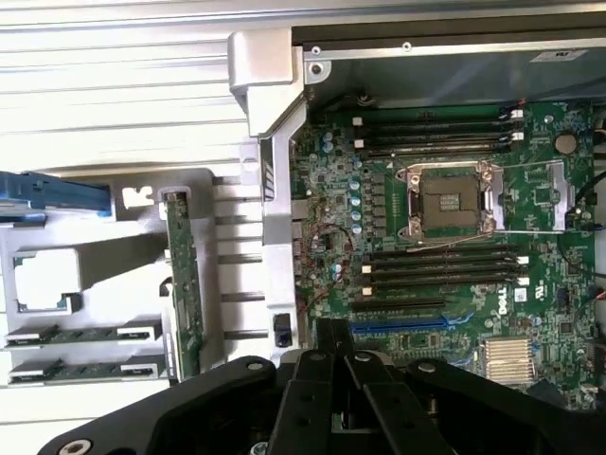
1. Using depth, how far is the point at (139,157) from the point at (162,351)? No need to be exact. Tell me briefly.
Just about 8 inches.
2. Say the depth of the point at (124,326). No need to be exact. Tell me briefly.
Estimated at 14 inches.
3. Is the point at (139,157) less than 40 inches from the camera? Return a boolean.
true
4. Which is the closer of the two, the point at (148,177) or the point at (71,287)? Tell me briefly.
Closer: the point at (71,287)
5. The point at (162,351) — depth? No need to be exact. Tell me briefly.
Around 15 inches.
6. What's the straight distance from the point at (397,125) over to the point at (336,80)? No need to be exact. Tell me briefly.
About 5 inches, straight-line.
